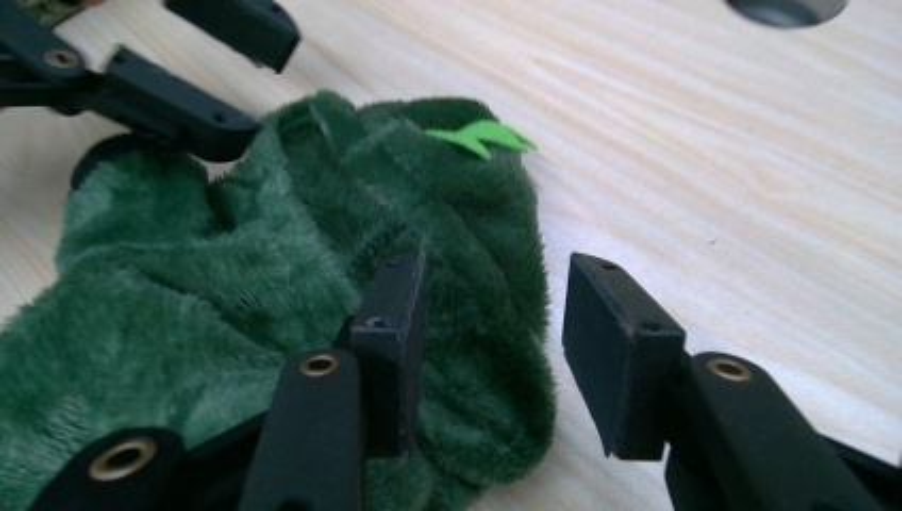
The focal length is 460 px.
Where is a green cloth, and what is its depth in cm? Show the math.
Location: (218, 271)
Edge pixels: (37, 301), (545, 301)
Span in pixels = 545 - 37 = 508 px
Physical span: about 12.9 cm
Distance from the camera = focal length * physical span / span in pixels = 460 * 12.9 / 508 = 11.7 cm
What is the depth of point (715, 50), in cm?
18.8
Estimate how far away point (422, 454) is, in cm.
10.8
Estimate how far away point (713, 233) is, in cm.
15.4
